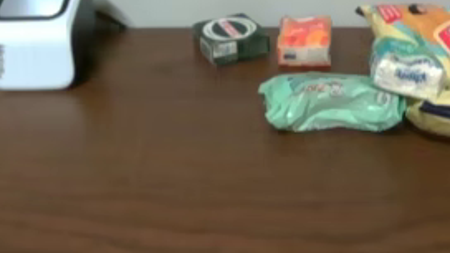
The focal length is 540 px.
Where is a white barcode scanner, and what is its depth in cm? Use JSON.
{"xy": [37, 27], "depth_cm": 47.3}
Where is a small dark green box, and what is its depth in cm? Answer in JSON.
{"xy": [230, 37], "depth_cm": 52.4}
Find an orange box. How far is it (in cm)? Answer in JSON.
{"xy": [305, 38], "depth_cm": 50.2}
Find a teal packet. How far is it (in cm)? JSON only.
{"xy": [315, 101], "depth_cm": 41.2}
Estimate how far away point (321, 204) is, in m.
0.358
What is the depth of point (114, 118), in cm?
45.6
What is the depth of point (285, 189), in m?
0.372
